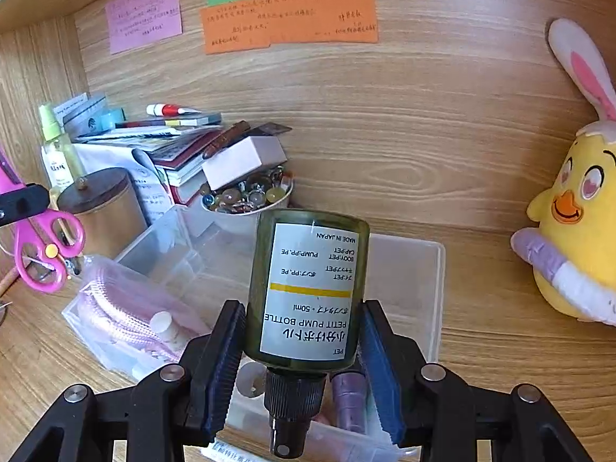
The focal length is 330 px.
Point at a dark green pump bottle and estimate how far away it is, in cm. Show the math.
Pixel: (309, 266)
Edge pixels: (246, 327), (356, 341)
Apparent size = sqrt((356 - 246)^2 + (341 - 327)^2) = 111 px
Actual size: about 3.7 cm
Depth = focal length * actual size / apparent size = 330 * 3.7 / 111 = 11.0 cm
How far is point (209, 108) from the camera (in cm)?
40.4
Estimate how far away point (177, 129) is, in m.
0.322
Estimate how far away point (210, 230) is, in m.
0.325
